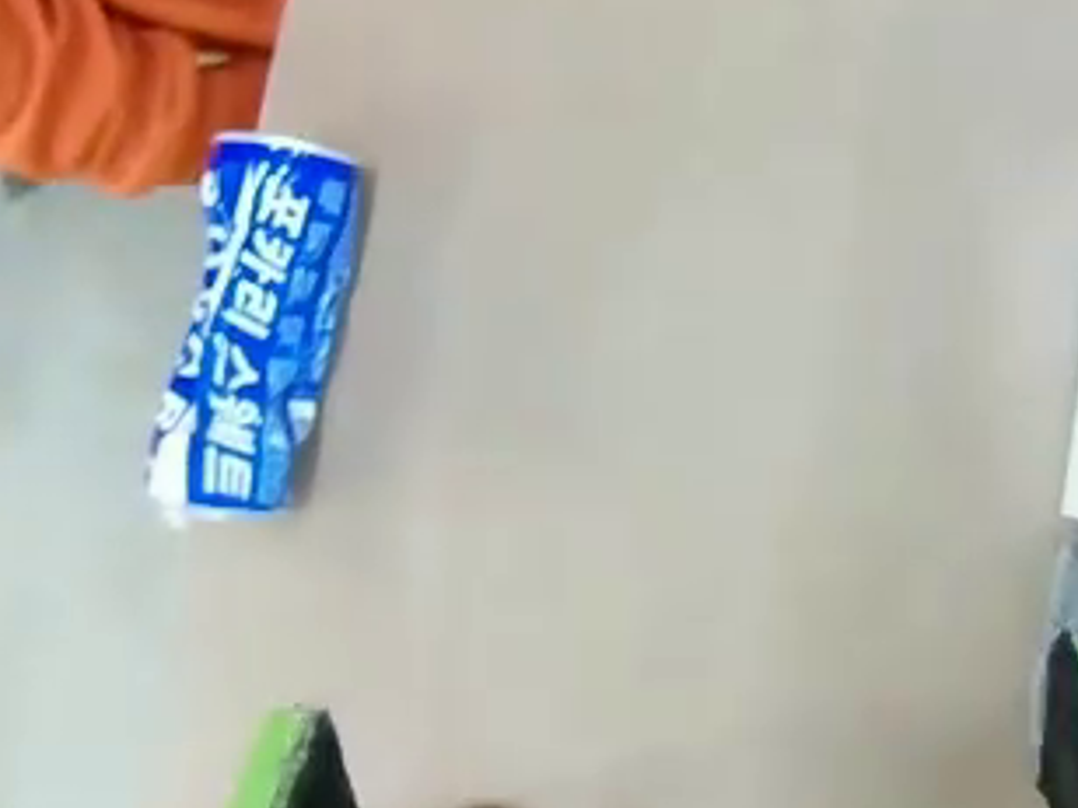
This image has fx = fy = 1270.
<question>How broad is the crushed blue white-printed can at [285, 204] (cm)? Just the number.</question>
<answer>4.9</answer>
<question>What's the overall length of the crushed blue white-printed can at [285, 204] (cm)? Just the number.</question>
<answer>12.3</answer>
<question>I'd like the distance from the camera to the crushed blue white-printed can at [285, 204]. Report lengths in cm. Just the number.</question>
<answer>40.0</answer>
